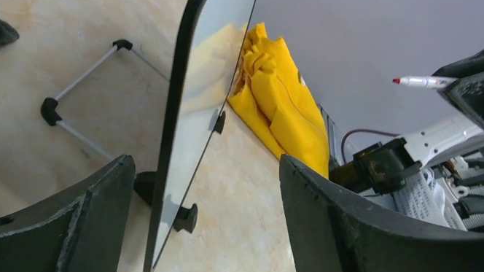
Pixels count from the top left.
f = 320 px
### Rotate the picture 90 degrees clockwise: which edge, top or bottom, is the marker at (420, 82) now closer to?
bottom

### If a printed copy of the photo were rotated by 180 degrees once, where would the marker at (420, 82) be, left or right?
left

